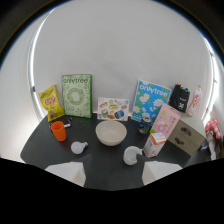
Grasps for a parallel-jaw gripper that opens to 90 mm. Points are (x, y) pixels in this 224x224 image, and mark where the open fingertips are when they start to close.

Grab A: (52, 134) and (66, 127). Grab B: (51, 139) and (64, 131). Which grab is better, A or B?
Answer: A

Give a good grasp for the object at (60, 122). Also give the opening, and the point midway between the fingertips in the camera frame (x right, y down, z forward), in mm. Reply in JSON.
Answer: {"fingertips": [[51, 133], [65, 126]], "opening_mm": 90, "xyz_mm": [-279, 92, 391]}

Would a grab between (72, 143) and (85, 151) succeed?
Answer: Yes

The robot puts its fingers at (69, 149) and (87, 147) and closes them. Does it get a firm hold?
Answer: Yes

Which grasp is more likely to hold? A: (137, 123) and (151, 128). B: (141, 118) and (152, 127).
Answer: B

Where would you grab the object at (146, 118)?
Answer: [[138, 120], [152, 126]]

